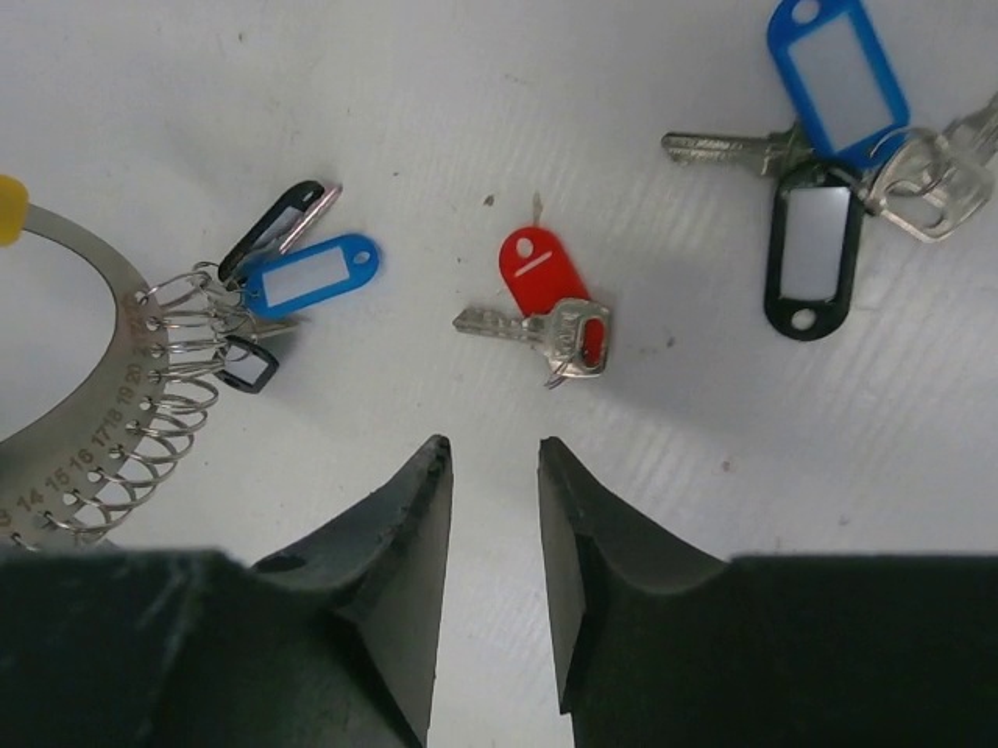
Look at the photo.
To end up at the silver key near <774, 155>, should the red-tagged key near <538, 271> be nudged left or right?
Answer:
right
What direction should the gripper shift laterally to get farther from the blue-tagged key near <836, 74>?
Answer:
left
In image coordinates, must the blue-tagged key near <836, 74> move up or down to reach the red-tagged key near <538, 271>?
Answer:
down
If the red-tagged key near <538, 271> were slid to the silver key near <774, 155>, which way would it move in the image, down or up?
Answer:
up
